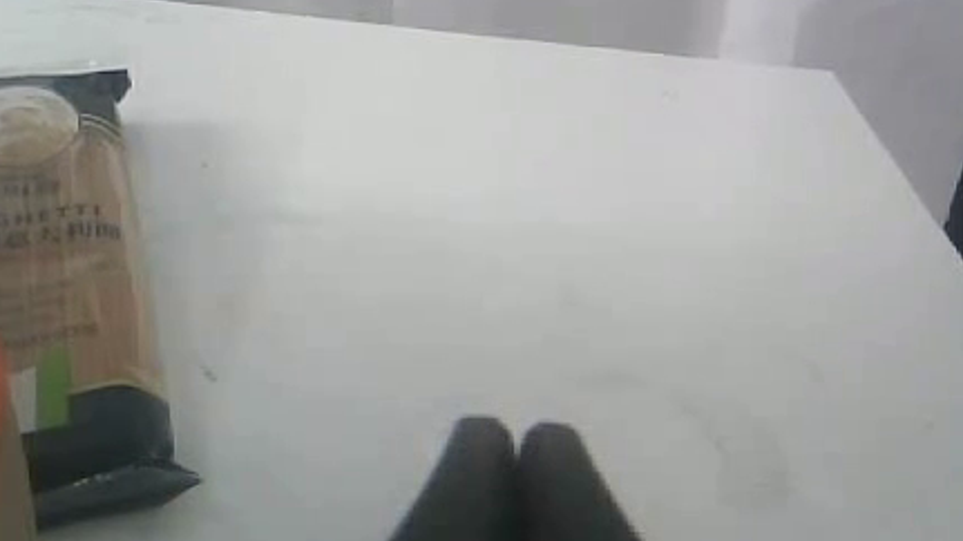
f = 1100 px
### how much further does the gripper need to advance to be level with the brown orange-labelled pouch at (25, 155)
Only counting the approach direction, the brown orange-labelled pouch at (25, 155) is forward of the fingertip plane by 34.8 cm.

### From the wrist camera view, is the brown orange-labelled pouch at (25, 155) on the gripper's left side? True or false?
True.

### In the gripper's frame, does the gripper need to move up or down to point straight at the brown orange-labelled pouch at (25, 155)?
To aim directly at the brown orange-labelled pouch at (25, 155), the end effector must shift, in its own frame, down.

